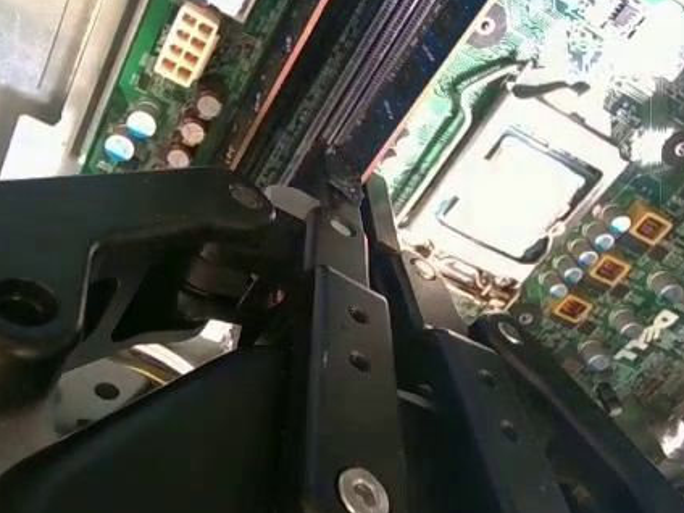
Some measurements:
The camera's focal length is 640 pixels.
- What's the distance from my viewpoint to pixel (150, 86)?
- 17.0 cm
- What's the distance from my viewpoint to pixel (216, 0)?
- 13.8 cm
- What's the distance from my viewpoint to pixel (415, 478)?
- 7.9 cm
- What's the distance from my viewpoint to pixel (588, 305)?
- 21.8 cm
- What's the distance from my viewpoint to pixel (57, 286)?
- 7.2 cm
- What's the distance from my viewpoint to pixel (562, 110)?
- 18.2 cm
